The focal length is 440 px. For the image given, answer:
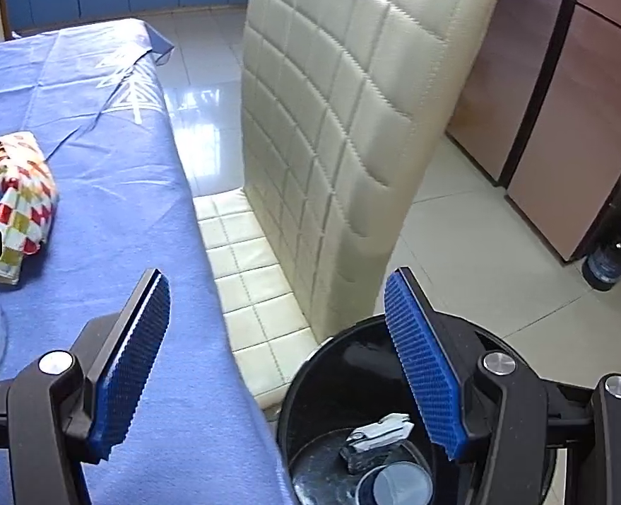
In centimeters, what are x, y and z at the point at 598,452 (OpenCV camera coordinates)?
(5.1, 3.8, 5.9)

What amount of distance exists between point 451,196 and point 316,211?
1.205m

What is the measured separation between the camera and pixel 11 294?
0.799ft

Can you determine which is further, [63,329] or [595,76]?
[595,76]

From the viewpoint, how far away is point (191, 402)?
0.223 m

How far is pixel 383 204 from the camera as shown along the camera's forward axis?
363 millimetres

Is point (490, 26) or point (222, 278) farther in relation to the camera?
point (490, 26)

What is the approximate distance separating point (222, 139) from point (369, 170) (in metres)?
1.444

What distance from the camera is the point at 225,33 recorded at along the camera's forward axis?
2.458 m

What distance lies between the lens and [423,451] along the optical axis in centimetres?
47.3

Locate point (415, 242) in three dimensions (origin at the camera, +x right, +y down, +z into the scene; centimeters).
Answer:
(34.0, -2.5, 138.8)

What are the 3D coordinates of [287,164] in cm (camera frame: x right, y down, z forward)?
(-2.9, -11.3, 55.2)

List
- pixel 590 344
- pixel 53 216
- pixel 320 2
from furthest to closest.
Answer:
1. pixel 590 344
2. pixel 320 2
3. pixel 53 216

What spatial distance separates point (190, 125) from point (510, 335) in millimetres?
1459

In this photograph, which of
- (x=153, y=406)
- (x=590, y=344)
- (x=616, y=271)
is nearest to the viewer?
(x=153, y=406)

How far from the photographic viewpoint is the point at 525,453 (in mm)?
60

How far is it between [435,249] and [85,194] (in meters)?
1.214

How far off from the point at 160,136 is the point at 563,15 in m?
1.310

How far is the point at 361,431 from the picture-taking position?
0.427m

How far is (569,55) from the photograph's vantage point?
1.089m

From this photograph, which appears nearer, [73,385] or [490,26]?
[73,385]

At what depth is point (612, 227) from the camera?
1277 millimetres

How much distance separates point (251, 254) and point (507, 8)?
129.1 centimetres
